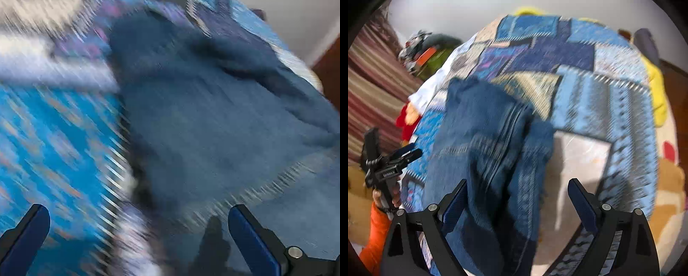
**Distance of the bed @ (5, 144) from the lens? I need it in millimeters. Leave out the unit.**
180

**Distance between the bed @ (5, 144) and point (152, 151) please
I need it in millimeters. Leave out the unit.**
159

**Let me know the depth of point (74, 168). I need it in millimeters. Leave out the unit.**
203

